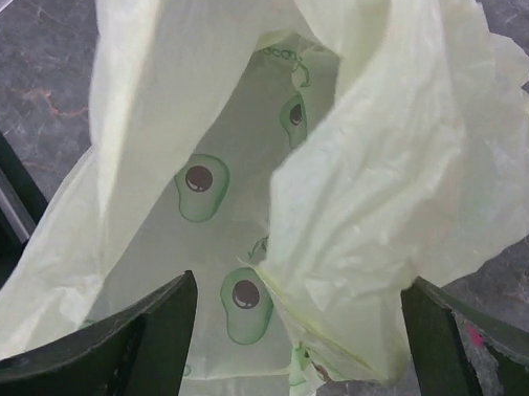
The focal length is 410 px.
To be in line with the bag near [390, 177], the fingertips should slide 2.4cm right.
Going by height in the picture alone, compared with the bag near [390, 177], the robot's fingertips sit lower.
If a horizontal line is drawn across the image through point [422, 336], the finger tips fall above it.
